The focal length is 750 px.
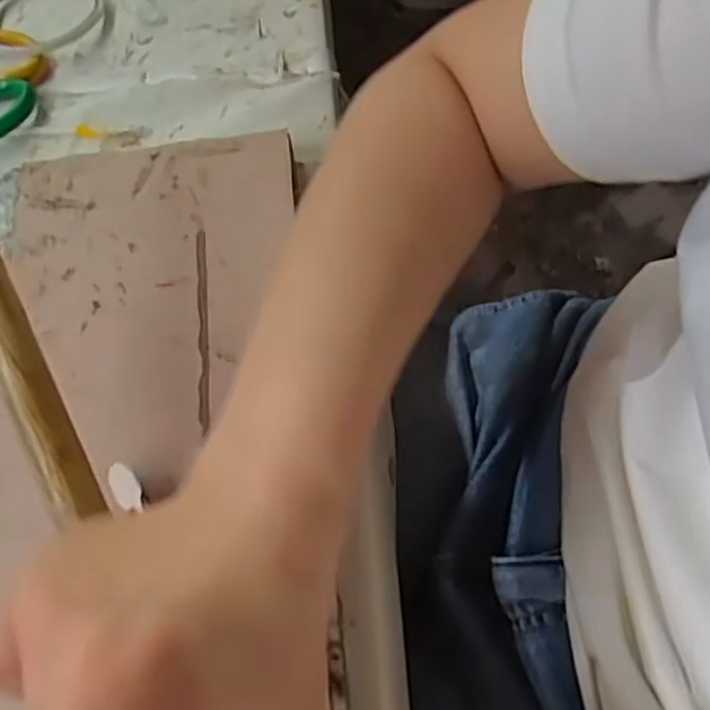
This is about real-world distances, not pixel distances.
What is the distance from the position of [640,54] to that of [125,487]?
0.815ft

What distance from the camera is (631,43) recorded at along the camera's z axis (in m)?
0.234

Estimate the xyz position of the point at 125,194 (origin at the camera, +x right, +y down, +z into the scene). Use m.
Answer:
(-0.124, -0.087, 0.401)

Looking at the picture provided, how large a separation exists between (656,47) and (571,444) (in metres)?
0.192

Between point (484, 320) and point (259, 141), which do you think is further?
point (484, 320)

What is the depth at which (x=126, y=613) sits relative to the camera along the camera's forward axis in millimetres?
179

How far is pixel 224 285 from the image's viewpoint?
371mm

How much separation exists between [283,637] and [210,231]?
0.241m

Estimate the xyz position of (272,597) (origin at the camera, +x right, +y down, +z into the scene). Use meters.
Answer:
(-0.021, 0.062, 0.194)

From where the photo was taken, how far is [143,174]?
0.406 meters

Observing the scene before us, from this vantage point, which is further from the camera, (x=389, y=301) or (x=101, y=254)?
(x=101, y=254)

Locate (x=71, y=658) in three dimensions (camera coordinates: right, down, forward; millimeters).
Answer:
(-65, 69, 172)

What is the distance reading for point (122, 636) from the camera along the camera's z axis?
0.174m

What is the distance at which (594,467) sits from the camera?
0.342m

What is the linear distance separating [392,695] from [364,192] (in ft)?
0.686

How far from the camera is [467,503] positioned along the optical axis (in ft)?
1.323

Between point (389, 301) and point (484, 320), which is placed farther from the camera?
point (484, 320)

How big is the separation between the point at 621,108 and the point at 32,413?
0.221 metres

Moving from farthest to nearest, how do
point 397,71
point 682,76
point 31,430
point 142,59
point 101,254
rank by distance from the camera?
point 142,59, point 101,254, point 397,71, point 31,430, point 682,76

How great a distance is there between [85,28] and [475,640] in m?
0.461

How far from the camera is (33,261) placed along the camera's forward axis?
1.259 ft

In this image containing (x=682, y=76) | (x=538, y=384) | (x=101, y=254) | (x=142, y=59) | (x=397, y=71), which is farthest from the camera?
(x=142, y=59)

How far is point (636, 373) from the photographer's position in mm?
334
